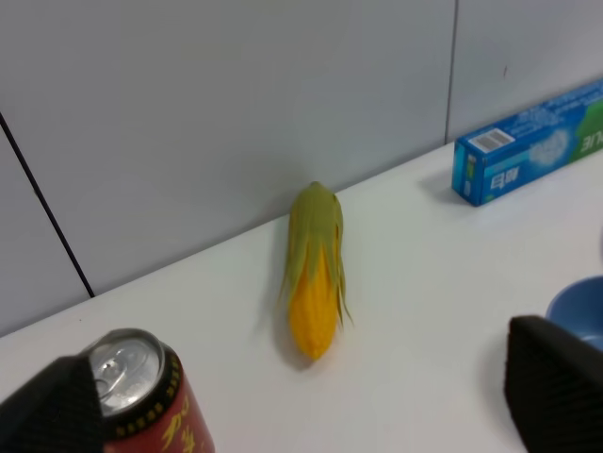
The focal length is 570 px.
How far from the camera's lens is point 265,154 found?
508 millimetres

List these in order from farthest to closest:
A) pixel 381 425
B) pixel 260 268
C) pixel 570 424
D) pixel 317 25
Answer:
pixel 260 268 → pixel 317 25 → pixel 381 425 → pixel 570 424

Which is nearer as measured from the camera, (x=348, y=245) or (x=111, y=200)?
(x=111, y=200)

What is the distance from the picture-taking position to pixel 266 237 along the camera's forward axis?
53.8 centimetres

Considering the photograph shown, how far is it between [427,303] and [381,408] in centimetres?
10.1

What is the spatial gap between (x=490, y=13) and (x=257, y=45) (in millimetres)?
236

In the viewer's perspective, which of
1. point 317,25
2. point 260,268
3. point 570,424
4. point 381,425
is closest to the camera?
point 570,424

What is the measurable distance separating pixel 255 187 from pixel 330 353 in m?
0.18

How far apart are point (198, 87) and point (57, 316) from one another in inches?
8.80

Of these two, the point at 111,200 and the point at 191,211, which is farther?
the point at 191,211

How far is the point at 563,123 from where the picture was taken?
527 millimetres

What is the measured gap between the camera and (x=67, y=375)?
0.10 m

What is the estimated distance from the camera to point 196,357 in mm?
437

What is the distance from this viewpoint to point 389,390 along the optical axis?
1.308 ft

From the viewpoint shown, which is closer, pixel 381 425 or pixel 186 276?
pixel 381 425

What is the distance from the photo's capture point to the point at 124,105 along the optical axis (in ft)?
1.39

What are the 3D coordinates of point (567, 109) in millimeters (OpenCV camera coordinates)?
(243, -111, 537)

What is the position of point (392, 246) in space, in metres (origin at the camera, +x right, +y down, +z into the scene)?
(0.077, 0.016, 0.508)

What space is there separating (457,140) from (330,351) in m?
0.23

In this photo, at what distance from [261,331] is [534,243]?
0.801 feet

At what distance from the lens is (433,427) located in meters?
0.37

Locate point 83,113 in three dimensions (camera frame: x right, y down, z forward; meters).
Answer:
(-0.159, -0.082, 0.411)

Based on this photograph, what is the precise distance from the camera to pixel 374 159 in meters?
0.58
